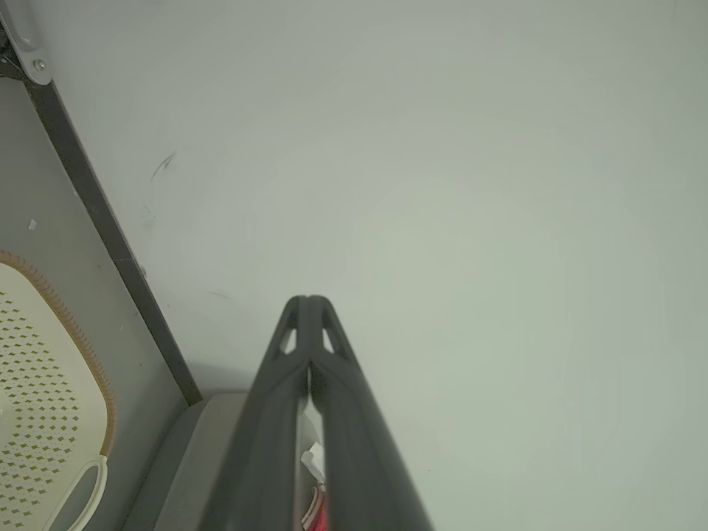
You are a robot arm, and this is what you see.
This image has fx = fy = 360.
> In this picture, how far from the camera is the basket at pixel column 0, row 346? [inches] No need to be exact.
About 14 in.
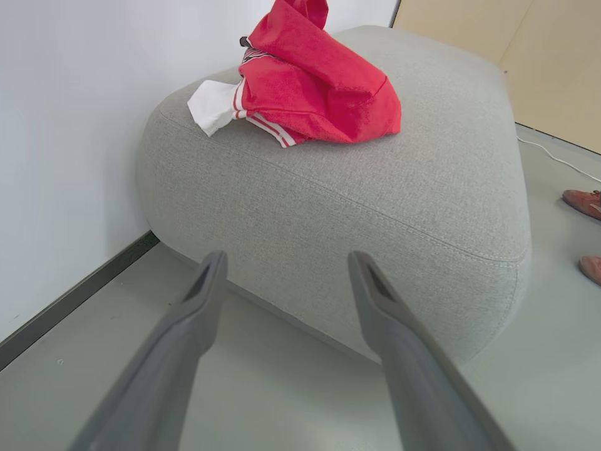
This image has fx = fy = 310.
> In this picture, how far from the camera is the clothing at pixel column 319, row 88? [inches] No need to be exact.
About 13 in.
